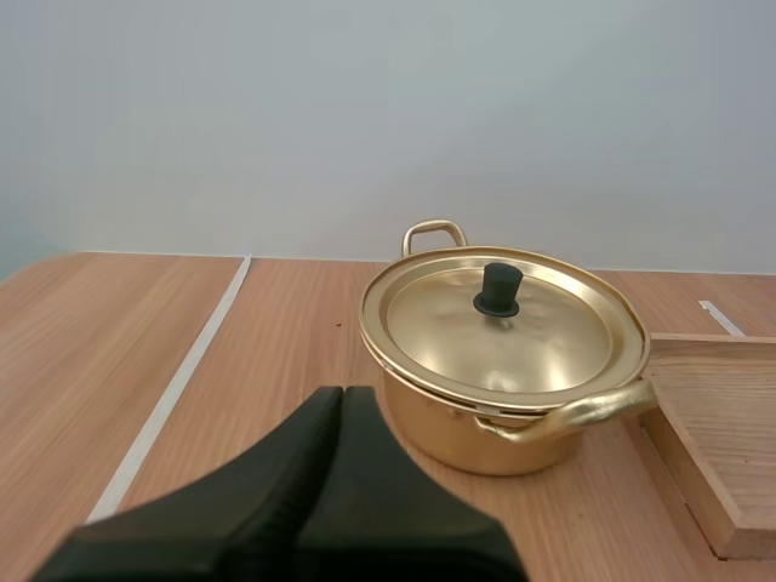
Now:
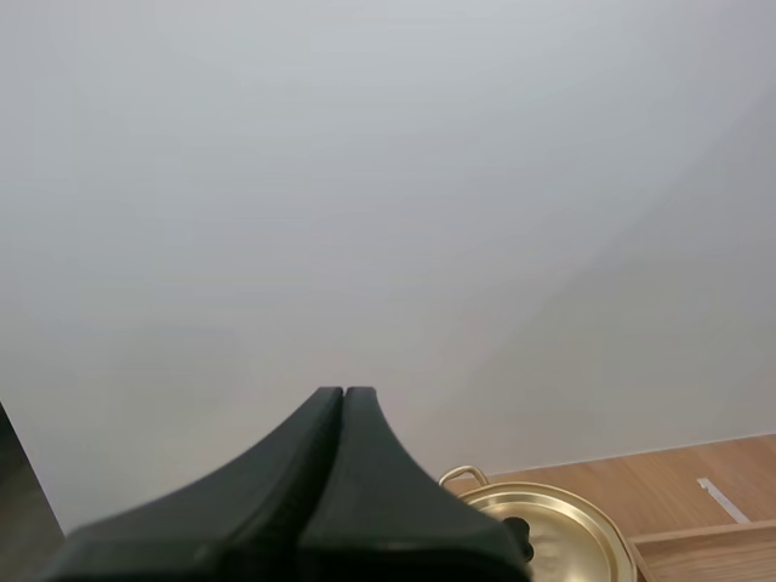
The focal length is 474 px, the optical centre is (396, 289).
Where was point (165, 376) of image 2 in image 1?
[56, 46]
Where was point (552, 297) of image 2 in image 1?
[601, 35]
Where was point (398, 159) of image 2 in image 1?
out of view
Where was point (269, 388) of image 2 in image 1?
[204, 95]
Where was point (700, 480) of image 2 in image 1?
[701, 302]
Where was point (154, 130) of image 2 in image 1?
out of view
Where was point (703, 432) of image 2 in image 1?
[714, 259]
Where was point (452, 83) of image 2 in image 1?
out of view
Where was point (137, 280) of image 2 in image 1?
out of view
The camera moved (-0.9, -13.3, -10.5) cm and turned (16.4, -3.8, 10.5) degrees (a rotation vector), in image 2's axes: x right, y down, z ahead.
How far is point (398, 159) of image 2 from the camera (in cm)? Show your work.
Same point in image 1: out of view, so can't triangulate
Estimated depth ≈ 48.4 cm
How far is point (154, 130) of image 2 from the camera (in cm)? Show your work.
Same point in image 1: out of view, so can't triangulate
Estimated depth ≈ 46.7 cm
